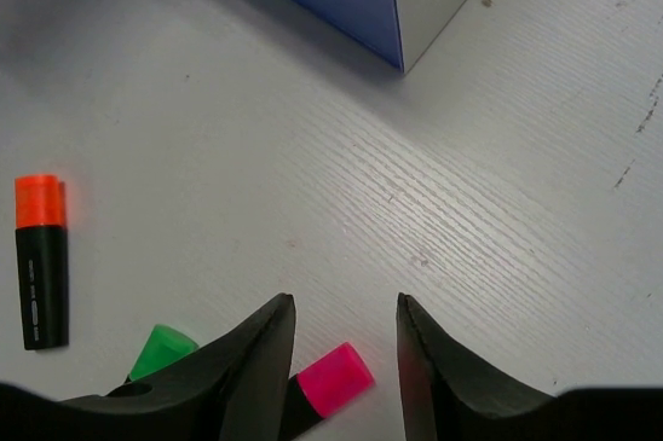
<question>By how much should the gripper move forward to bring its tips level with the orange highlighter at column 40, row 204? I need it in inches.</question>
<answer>4.6 in</answer>
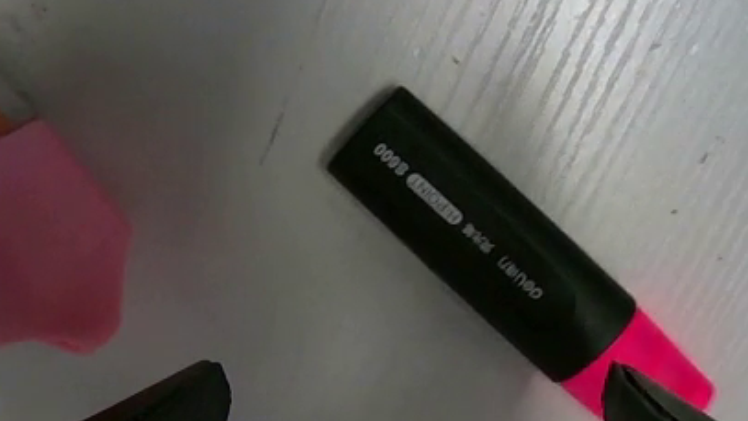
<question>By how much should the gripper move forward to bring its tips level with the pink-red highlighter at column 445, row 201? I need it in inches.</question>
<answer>1.2 in</answer>
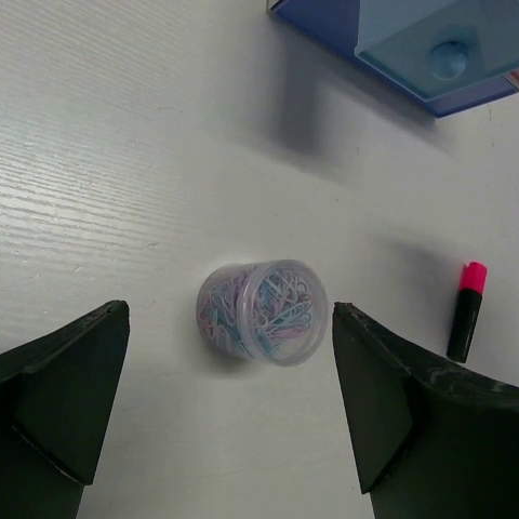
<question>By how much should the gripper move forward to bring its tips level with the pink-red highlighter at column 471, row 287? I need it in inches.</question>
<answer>7.0 in</answer>
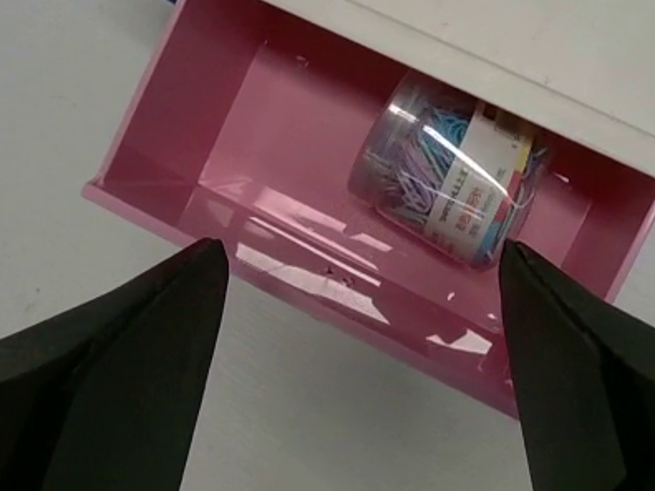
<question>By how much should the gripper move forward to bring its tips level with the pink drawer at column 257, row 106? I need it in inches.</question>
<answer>4.2 in</answer>
